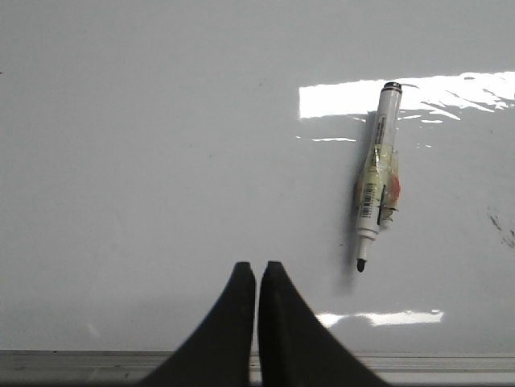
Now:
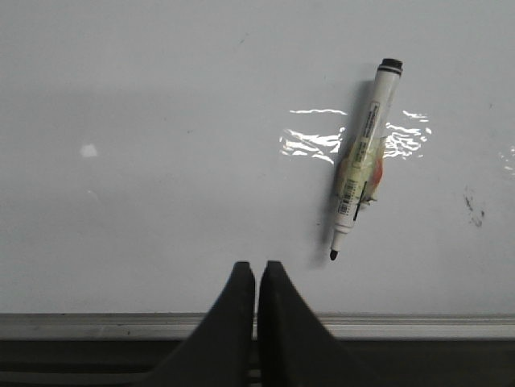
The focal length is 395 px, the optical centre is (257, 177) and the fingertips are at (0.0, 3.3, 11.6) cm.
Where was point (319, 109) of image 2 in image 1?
[332, 137]
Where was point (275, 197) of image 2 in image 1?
[294, 216]
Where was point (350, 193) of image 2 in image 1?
[370, 196]
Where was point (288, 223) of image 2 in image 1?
[309, 243]
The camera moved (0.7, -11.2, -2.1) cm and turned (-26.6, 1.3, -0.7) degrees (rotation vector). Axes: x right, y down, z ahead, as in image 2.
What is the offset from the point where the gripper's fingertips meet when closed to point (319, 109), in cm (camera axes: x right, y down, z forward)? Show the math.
Same point in image 1: (332, 137)
Lens distortion: small
Without the rotation = (332, 137) rotated by (26.6, -1.3, 0.7) degrees = (337, -72)
Disparity in y = -72 - 109 = -181 px
Pixels from centre = -72 - 177 = -249 px
Depth = (focal length * move down - pixels from centre * move ahead) / disparity = (395 * (-11.2) - (-249) * (-2.1)) / (-181) = (-4424 - 522.9) / (-181) = -4946.9 / (-181) = 27.3 cm
Right of the camera = (x - centre x) * depth / focal length = (319 - 257) * 27.3 / 395 = 4.3 cm
Down from the camera = (y - centre y) * depth / focal length = (109 - 177) * 27.3 / 395 = -4.7 cm
From the fingertips = (right, down, depth) - fingertips = (4.3, -4.7, 27.3) - (0.0, 3.3, 11.6) = (4.3, -8.0, 15.7) cm
If I closed now, would that point be between the fingertips? no
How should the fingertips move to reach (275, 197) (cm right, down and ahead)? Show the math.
Same point in image 1: (294, 216)
Lens distortion: small
Without the rotation = (294, 216) rotated by (26.6, -1.3, 0.7) degrees = (288, 26)
Disparity in y = 26 - 197 = -171 px
Pixels from centre = 26 - 177 = -151 px
Depth = (focal length * move down - pixels from centre * move ahead) / disparity = (395 * (-11.2) - (-151) * (-2.1)) / (-171) = (-4424 - 317.1) / (-171) = -4741.1 / (-171) = 27.7 cm
Right of the camera = (x - centre x) * depth / focal length = (275 - 257) * 27.7 / 395 = 1.3 cm
Down from the camera = (y - centre y) * depth / focal length = (197 - 177) * 27.7 / 395 = 1.4 cm
From the fingertips = (right, down, depth) - fingertips = (1.3, 1.4, 27.7) - (0.0, 3.3, 11.6) = (1.3, -1.9, 16.1) cm
If I closed now, would that point be between the fingertips? no
